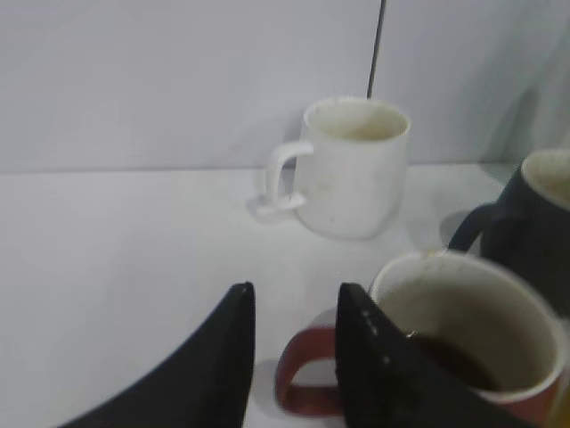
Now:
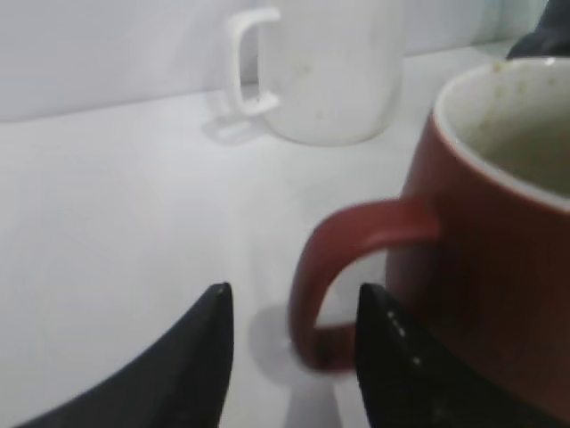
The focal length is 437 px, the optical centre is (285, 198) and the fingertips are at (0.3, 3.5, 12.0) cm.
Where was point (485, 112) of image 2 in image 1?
[417, 277]
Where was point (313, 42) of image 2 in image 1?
[334, 173]
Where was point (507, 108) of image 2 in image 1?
[432, 276]
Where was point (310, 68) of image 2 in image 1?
[330, 187]
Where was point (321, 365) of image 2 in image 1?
[293, 409]
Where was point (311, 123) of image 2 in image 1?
[326, 222]
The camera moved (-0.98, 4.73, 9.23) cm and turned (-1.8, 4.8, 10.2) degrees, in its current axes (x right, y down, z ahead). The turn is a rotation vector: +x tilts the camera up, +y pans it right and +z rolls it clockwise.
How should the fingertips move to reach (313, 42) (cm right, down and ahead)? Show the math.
Same point in image 1: (334, 173)
Lens distortion: small
Without the rotation = (334, 173) rotated by (1.8, -4.8, -10.2) degrees = (291, 154)
Disparity in y = 154 - 42 = 112 px
Pixels from centre = 154 - 198 = -44 px
Depth = (focal length * move down - pixels from centre * move ahead) / disparity = (437 * 4.73 - (-44) * 9.23) / 112 = (2067.01 - (-406.12)) / 112 = 2473.13 / 112 = 22.1 cm
Right of the camera = (x - centre x) * depth / focal length = (313 - 285) * 22.1 / 437 = 1.4 cm
Down from the camera = (y - centre y) * depth / focal length = (42 - 198) * 22.1 / 437 = -7.9 cm
Offset = (right, down, depth) - fingertips = (1.4, -7.9, 22.1) - (0.3, 3.5, 12.0) = (1.1, -11.4, 10.1) cm
Between the fingers? no
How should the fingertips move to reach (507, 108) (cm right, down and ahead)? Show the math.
Same point in image 1: (432, 276)
Lens distortion: small
Without the rotation = (432, 276) rotated by (1.8, -4.8, -10.2) degrees = (402, 237)
Disparity in y = 237 - 108 = 129 px
Pixels from centre = 237 - 198 = 39 px
Depth = (focal length * move down - pixels from centre * move ahead) / disparity = (437 * 4.73 - 39 * 9.23) / 129 = (2067.01 - 359.97) / 129 = 1707.04 / 129 = 13.2 cm
Right of the camera = (x - centre x) * depth / focal length = (507 - 285) * 13.2 / 437 = 6.7 cm
Down from the camera = (y - centre y) * depth / focal length = (108 - 198) * 13.2 / 437 = -2.7 cm
Offset = (right, down, depth) - fingertips = (6.7, -2.7, 13.2) - (0.3, 3.5, 12.0) = (6.4, -6.2, 1.2) cm
Between the fingers? no
